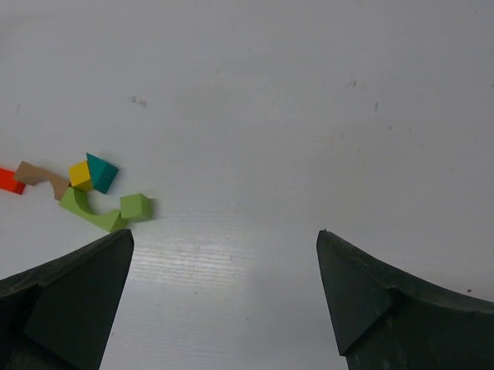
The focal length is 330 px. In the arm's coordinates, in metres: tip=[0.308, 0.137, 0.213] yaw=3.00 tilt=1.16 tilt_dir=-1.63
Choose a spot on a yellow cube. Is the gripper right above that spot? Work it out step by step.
Yellow cube: at (80, 172)
Where the gripper would land: (267, 267)
Gap right in the picture ≈ -0.208 m
Gap up in the picture ≈ 0.107 m
Picture right, in the arm's axes = (cos(yaw), sin(yaw)) = (cos(3.00), sin(3.00)) = (-0.990, 0.141)
Picture up, in the arm's axes = (-sin(yaw), cos(yaw)) = (-0.141, -0.990)
Move = gap right × picture right + gap up × picture up = -0.208 × (-0.990, 0.141) + 0.107 × (-0.141, -0.990) = (0.191, -0.135) m
Goal = tip + move = (0.308, 0.137) + (0.191, -0.135) = (0.499, 0.002) m
Distance to move = √(0.191² + (-0.135)²) = 0.234 m
Lined up (within 0.02 m)? 0.234 ≥ 0.02, so no
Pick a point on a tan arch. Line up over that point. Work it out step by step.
Tan arch: at (30, 174)
Where the gripper would land: (267, 267)
Gap right in the picture ≈ -0.274 m
Gap up in the picture ≈ 0.107 m
Picture right, in the arm's axes = (cos(yaw), sin(yaw)) = (cos(3.00), sin(3.00)) = (-0.990, 0.141)
Picture up, in the arm's axes = (-sin(yaw), cos(yaw)) = (-0.141, -0.990)
Move = gap right × picture right + gap up × picture up = -0.274 × (-0.990, 0.141) + 0.107 × (-0.141, -0.990) = (0.256, -0.145) m
Goal = tip + move = (0.308, 0.137) + (0.256, -0.145) = (0.564, -0.008) m
Distance to move = √(0.256² + (-0.145)²) = 0.294 m
Lined up to begin with (within 0.02 m)? 0.294 ≥ 0.02, so no
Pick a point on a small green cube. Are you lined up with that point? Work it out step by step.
Small green cube: at (137, 206)
Where the gripper would land: (267, 267)
Gap right in the picture ≈ -0.134 m
Gap up in the picture ≈ 0.063 m
Picture right, in the arm's axes = (cos(yaw), sin(yaw)) = (cos(3.00), sin(3.00)) = (-0.990, 0.141)
Picture up, in the arm's axes = (-sin(yaw), cos(yaw)) = (-0.141, -0.990)
Move = gap right × picture right + gap up × picture up = -0.134 × (-0.990, 0.141) + 0.063 × (-0.141, -0.990) = (0.124, -0.081) m
Goal = tip + move = (0.308, 0.137) + (0.124, -0.081) = (0.432, 0.056) m
Distance to move = √(0.124² + (-0.081)²) = 0.148 m
Lined up (within 0.02 m)? 0.148 ≥ 0.02, so no
